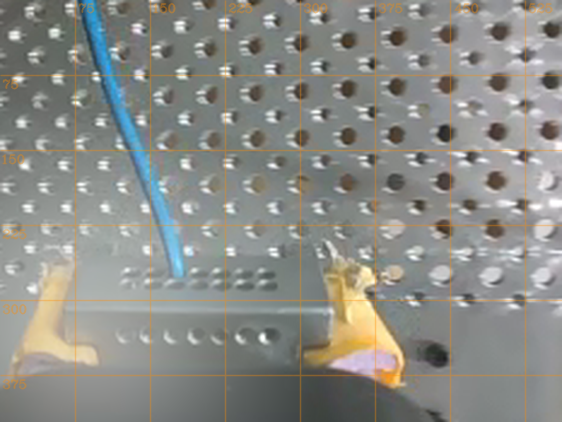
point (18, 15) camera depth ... 34.0 centimetres
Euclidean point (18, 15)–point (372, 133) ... 17.5 centimetres
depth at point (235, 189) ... 33.6 centimetres
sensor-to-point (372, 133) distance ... 32.9 centimetres
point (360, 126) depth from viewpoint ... 32.9 centimetres
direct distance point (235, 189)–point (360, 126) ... 6.2 centimetres
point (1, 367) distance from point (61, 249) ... 7.0 centimetres
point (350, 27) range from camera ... 32.6 centimetres
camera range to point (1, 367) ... 35.1 centimetres
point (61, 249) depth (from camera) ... 34.3 centimetres
